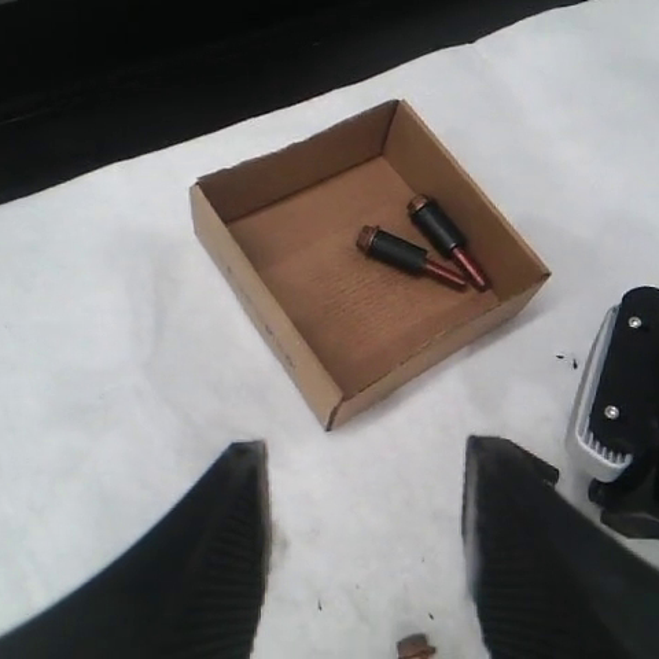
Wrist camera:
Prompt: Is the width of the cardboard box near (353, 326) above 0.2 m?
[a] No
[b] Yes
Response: a

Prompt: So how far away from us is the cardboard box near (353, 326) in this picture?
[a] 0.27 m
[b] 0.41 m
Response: b

